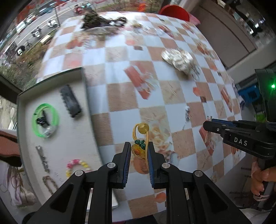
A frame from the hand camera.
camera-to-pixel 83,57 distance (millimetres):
228
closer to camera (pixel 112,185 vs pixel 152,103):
pixel 112,185
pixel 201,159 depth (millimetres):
237
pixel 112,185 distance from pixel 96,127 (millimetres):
156
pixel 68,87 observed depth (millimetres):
195
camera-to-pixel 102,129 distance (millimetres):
206
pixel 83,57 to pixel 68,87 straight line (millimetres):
104
